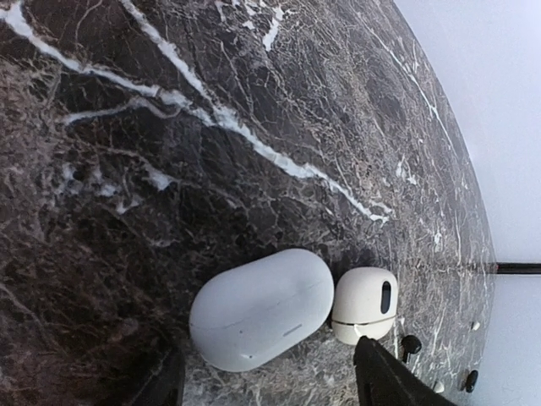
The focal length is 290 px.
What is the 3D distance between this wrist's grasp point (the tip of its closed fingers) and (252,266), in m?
0.035

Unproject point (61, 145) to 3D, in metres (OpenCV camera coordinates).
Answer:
(-0.066, -0.019, 0.077)

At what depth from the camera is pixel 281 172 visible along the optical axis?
0.447ft

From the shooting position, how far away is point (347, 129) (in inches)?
6.88

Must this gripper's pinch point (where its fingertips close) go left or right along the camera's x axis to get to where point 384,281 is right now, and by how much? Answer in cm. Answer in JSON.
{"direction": "right", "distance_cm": 6.5}

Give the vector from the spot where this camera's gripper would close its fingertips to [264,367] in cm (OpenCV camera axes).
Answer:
(-0.2, 2.3, 3.0)

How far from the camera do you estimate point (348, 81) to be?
0.597ft

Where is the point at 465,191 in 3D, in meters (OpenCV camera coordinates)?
(0.323, -0.020, 0.388)

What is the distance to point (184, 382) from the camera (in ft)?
0.318

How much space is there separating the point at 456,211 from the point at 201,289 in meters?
0.376

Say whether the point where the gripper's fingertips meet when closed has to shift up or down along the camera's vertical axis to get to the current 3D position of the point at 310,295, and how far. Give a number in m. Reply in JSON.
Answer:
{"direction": "up", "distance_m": 0.018}

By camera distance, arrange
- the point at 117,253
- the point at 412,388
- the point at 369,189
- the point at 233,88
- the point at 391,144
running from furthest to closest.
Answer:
the point at 391,144 > the point at 369,189 > the point at 233,88 > the point at 117,253 > the point at 412,388

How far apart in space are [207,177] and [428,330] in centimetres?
28.7

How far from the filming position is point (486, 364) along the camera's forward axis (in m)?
0.627

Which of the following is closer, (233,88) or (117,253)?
(117,253)

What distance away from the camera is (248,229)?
122 millimetres

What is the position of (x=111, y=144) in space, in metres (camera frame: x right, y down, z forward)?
(-0.052, -0.020, 0.089)

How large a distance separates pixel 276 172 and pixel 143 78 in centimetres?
7.2

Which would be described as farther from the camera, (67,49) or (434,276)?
(434,276)

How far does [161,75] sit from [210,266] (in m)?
0.077

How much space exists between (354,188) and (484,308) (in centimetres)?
67.5

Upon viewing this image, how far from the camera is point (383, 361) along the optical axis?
76mm

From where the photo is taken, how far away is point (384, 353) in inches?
3.11

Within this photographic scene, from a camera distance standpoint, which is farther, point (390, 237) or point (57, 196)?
point (390, 237)

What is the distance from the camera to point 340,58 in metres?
0.179

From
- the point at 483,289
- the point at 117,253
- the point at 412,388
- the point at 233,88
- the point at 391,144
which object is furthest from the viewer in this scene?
the point at 483,289
